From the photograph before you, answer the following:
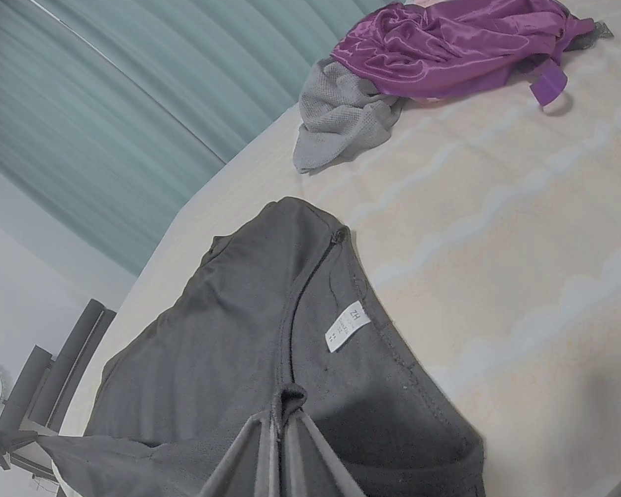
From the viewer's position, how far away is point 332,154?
1.061 feet

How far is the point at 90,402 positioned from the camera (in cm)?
39.5

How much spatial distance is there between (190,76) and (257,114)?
462 mm

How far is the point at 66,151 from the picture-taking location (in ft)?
4.604

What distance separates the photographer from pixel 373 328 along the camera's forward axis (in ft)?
0.469

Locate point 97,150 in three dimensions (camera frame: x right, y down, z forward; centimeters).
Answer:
(-153.5, -78.4, 145.9)

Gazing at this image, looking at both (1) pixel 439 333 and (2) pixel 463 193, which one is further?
(2) pixel 463 193

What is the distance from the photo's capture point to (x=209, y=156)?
1.576m

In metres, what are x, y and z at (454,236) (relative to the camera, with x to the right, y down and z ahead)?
(0.092, -0.009, 0.156)

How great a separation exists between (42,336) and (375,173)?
2553mm

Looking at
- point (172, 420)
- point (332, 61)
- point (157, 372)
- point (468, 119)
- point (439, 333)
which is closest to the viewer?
point (439, 333)

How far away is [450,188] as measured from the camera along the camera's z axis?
0.605 ft

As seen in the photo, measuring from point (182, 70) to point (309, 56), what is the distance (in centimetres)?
72.4

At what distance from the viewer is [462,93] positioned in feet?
0.806

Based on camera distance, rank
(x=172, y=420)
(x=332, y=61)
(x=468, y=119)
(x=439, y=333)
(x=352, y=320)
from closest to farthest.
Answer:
(x=439, y=333) → (x=352, y=320) → (x=172, y=420) → (x=468, y=119) → (x=332, y=61)

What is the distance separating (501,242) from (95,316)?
2.598 metres

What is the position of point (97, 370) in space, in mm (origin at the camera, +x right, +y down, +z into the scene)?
(-600, 332, 518)

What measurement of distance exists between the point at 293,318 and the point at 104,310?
8.296 ft

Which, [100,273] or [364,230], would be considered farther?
[100,273]

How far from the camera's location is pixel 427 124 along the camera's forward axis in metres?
0.263

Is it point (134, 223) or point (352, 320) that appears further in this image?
point (134, 223)

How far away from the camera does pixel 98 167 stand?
5.063 feet

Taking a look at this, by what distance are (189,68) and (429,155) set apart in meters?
1.592
